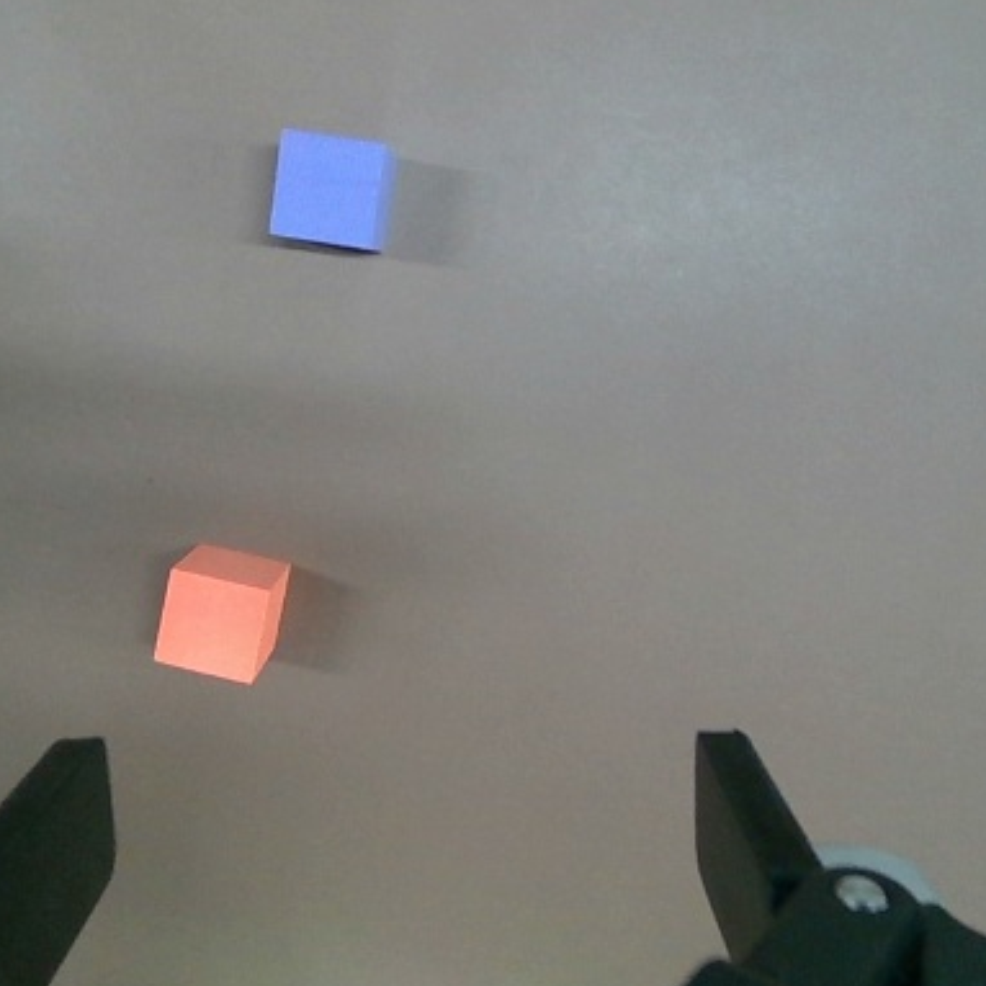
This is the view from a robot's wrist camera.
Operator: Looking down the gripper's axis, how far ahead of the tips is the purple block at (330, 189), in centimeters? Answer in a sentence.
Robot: The approach-axis offset between the TCP and the purple block at (330, 189) is 41.4 centimetres.
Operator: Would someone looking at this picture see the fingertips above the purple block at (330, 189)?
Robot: No.
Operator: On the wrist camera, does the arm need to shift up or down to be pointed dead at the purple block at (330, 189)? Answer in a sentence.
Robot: For pointing at the purple block at (330, 189), the required shift in the wrist image is up.
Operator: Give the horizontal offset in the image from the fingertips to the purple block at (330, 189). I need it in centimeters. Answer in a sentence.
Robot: For the fingers to line up with the purple block at (330, 189), the hand should shift 6.3 centimetres to the left.
